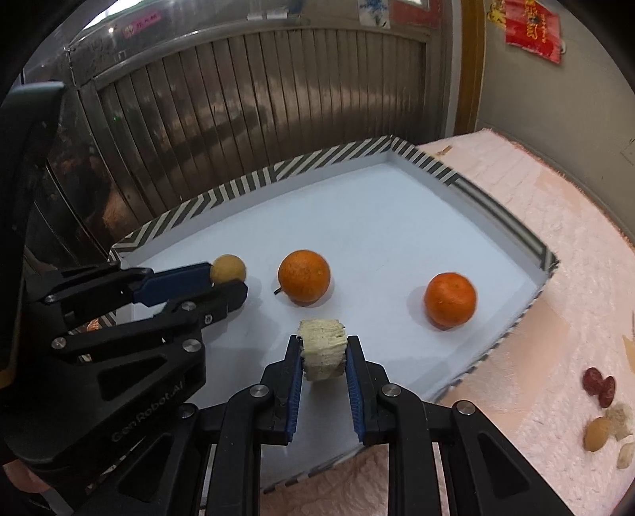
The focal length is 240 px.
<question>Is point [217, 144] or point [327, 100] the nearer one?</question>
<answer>Point [217, 144].</answer>
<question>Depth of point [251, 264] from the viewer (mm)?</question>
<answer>184 millimeters.</answer>
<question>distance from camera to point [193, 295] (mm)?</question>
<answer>107 millimeters.</answer>
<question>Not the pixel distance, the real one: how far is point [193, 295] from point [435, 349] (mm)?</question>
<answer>137 millimeters.</answer>
